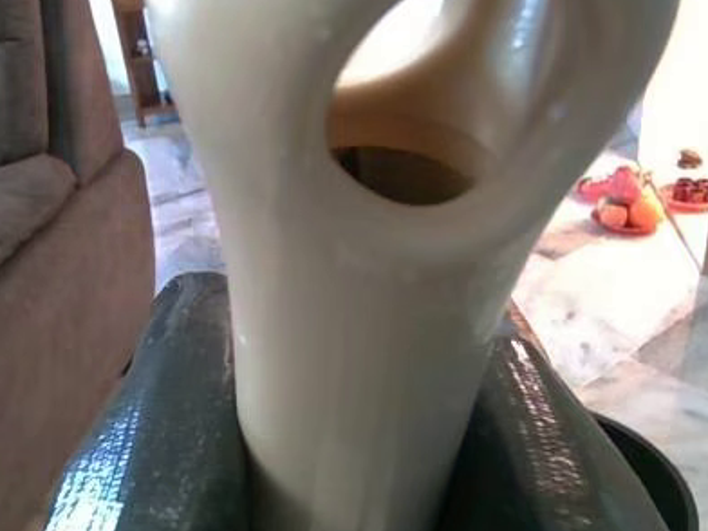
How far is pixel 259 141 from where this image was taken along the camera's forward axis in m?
0.064

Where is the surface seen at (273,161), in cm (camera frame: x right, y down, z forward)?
(-0.7, -0.9, 6.5)

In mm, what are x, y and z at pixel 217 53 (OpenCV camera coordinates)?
(-12, -18, 62)

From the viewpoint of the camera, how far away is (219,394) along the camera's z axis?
0.215 feet

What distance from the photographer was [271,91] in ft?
0.201

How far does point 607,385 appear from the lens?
1288 mm

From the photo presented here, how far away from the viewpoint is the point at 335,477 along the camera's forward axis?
0.207 feet

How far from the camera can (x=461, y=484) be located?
0.224ft

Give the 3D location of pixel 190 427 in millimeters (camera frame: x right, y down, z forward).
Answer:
(-14, 14, 62)

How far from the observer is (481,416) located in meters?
0.071

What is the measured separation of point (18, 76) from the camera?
3.231 ft

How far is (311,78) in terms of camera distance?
6.1 centimetres

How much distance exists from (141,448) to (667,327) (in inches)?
58.42
